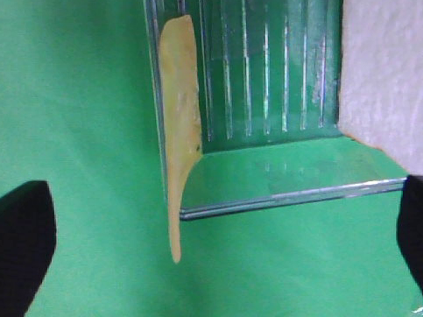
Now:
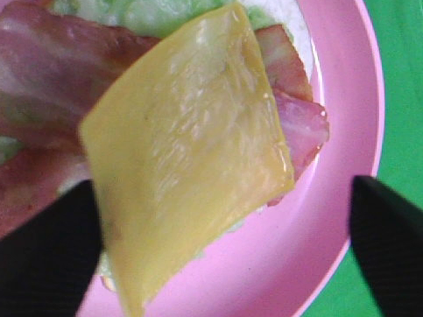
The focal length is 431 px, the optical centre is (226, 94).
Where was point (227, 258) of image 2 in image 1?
out of view
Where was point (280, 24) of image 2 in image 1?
out of view
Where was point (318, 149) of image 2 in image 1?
out of view
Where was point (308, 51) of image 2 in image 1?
out of view
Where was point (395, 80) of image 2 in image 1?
out of view
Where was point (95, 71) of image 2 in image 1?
out of view
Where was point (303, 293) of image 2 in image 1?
out of view
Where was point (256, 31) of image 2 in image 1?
out of view
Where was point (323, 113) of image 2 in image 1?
out of view
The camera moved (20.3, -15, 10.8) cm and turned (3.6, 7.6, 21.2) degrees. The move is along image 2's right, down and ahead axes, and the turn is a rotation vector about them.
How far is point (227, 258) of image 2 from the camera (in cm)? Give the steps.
Same point in image 1: out of view, so can't triangulate
Estimated depth ~ 20.6 cm
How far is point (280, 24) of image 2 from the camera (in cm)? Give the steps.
Same point in image 1: out of view, so can't triangulate
Estimated depth ~ 17.0 cm
